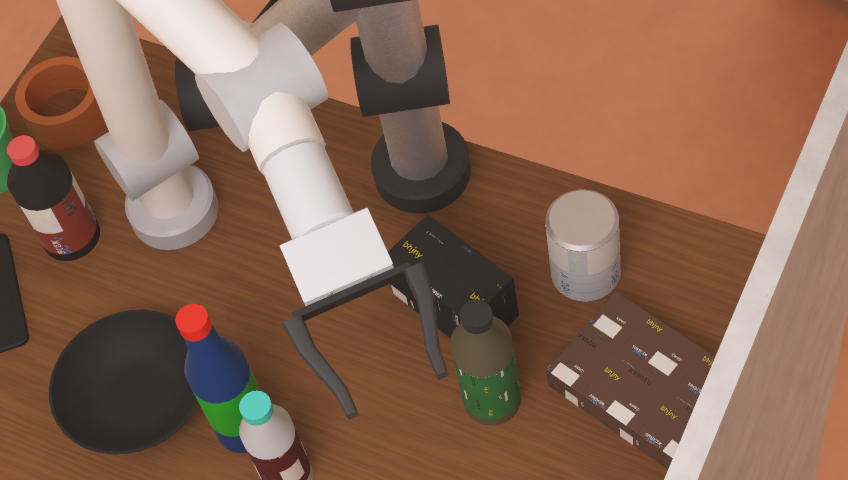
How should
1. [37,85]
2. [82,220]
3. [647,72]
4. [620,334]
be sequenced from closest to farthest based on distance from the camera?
[620,334] < [82,220] < [37,85] < [647,72]

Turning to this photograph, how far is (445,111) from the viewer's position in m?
2.912

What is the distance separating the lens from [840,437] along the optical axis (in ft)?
8.197

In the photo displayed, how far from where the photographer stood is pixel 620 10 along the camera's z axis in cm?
298.4

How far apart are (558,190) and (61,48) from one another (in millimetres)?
647

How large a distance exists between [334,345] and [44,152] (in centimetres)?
36.8

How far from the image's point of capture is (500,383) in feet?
5.254

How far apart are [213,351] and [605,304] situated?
412mm

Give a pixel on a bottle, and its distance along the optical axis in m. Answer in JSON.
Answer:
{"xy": [215, 374], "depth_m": 1.560}

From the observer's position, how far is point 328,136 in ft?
6.201

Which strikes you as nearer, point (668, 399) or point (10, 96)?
point (668, 399)

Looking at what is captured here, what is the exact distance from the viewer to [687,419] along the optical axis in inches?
63.41

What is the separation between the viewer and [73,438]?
1.675m

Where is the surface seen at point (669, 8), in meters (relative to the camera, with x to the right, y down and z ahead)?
(0.443, -0.418, 2.973)

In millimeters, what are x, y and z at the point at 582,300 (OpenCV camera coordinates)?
(166, 63, 1729)

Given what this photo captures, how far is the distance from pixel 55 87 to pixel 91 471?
505mm

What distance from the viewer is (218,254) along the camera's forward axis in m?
1.823

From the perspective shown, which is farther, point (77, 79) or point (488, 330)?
point (77, 79)

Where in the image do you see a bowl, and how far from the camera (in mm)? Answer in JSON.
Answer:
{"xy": [123, 383], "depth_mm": 1746}
